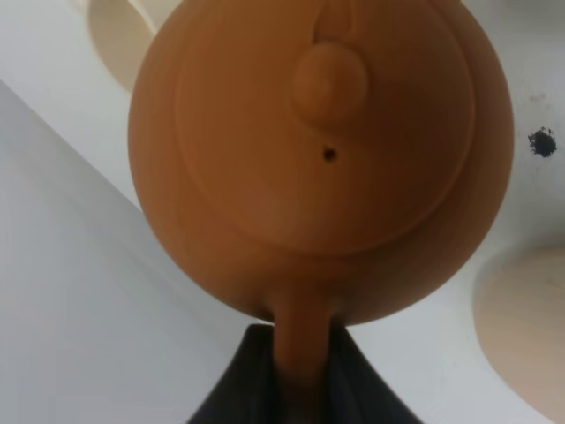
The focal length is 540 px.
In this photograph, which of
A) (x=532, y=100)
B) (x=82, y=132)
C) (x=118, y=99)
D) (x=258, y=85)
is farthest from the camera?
(x=82, y=132)

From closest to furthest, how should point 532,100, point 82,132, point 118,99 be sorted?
point 532,100, point 118,99, point 82,132

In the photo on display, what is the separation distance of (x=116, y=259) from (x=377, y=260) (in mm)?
394

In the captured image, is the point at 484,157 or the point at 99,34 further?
the point at 99,34

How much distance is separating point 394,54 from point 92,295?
398 millimetres

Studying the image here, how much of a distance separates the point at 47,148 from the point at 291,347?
1.441ft

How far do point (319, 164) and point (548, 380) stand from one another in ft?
0.721

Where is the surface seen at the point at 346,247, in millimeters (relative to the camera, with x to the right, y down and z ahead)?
(11, 6, 90)

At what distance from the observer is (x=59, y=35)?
35.1cm

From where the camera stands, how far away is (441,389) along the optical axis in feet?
1.061

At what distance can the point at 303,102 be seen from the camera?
0.088 m

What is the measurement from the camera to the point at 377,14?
91 millimetres

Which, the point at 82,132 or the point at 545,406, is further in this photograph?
the point at 82,132

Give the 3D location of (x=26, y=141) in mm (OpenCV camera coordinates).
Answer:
(-220, -58, 469)

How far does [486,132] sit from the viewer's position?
0.323 ft

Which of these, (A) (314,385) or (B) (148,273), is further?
(B) (148,273)

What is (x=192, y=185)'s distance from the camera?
93 millimetres

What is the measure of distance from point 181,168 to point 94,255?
38.5 cm

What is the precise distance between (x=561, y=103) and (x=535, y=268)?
74mm

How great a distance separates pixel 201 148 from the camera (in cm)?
9.2

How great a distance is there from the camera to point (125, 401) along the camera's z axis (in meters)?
0.408

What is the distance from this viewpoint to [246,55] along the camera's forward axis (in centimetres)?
9.1

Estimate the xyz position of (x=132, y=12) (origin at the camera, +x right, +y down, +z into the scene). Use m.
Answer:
(-0.075, -0.099, 0.274)
